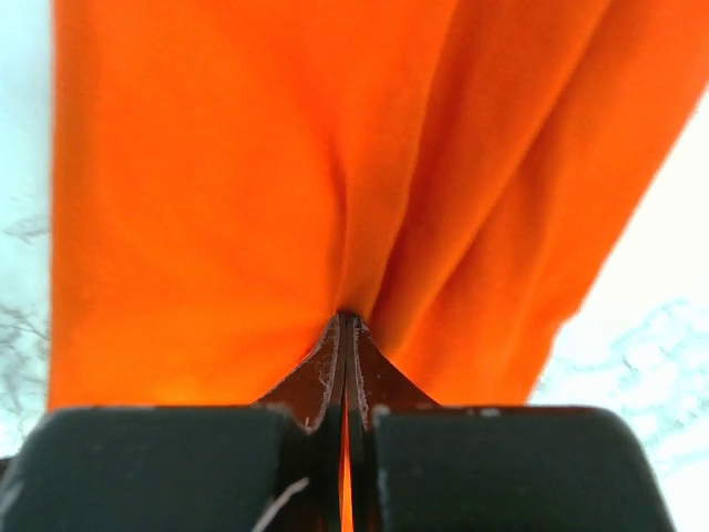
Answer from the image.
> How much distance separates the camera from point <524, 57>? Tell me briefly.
0.123 m, roughly.
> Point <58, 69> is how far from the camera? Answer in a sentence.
Point <58, 69> sits about 0.118 m away.
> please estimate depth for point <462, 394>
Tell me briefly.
Roughly 0.168 m.
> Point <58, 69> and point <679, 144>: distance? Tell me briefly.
0.193 m or so.
